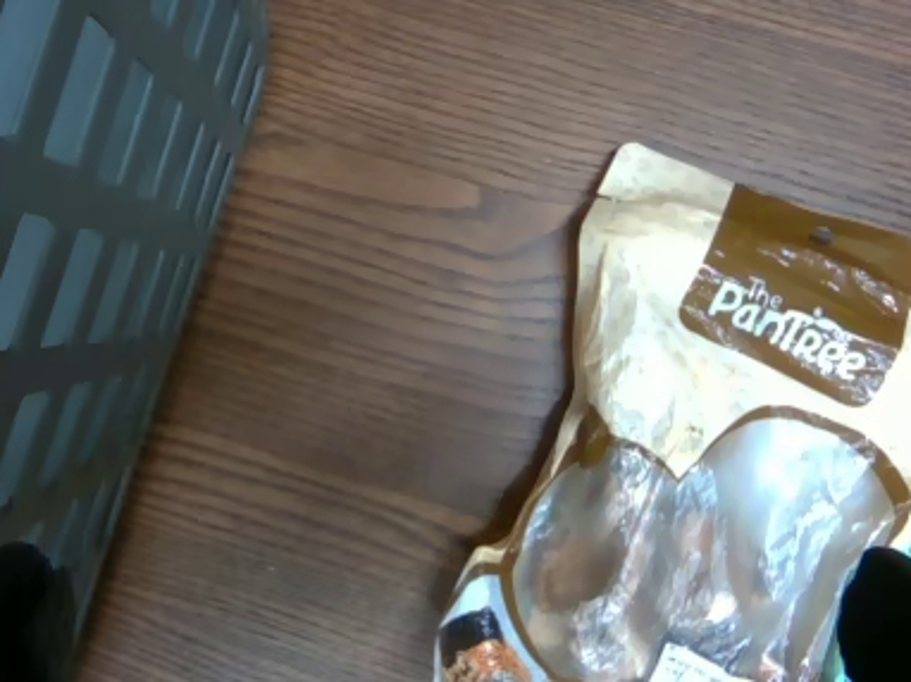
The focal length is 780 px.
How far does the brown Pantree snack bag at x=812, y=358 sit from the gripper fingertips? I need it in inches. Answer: The distance separating the brown Pantree snack bag at x=812, y=358 from the fingertips is 8 in.
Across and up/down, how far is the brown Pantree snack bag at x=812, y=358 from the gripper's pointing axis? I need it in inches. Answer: In gripper coordinates, pointing the fingers straight at the brown Pantree snack bag at x=812, y=358 calls for a shift of 5 in right and 2 in down.
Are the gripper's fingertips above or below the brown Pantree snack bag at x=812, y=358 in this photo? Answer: In the photo, the gripper's fingertips are below the brown Pantree snack bag at x=812, y=358.
